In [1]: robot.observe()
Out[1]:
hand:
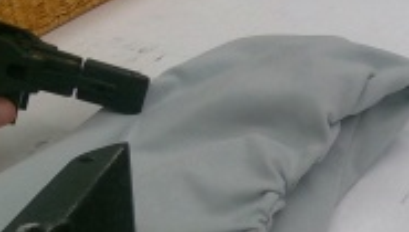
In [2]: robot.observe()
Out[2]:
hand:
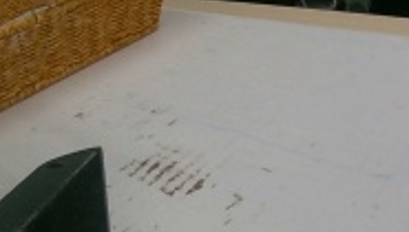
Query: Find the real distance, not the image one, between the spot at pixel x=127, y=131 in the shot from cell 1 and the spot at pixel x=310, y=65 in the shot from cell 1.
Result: 117mm.
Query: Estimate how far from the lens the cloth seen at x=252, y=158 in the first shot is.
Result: 238mm.
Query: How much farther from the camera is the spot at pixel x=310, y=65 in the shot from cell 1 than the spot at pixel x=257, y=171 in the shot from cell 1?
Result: 35mm.
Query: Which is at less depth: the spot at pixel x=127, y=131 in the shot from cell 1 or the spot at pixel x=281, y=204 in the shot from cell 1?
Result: The spot at pixel x=281, y=204 in the shot from cell 1.
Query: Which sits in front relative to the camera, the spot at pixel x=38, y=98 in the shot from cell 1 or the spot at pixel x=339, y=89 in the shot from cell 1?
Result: The spot at pixel x=339, y=89 in the shot from cell 1.
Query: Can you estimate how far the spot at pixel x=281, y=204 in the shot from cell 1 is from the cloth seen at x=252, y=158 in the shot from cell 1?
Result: 30mm.
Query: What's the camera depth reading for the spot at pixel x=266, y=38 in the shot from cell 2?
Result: 517mm.
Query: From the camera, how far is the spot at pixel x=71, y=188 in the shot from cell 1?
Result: 80mm.
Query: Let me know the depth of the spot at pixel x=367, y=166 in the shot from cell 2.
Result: 294mm.
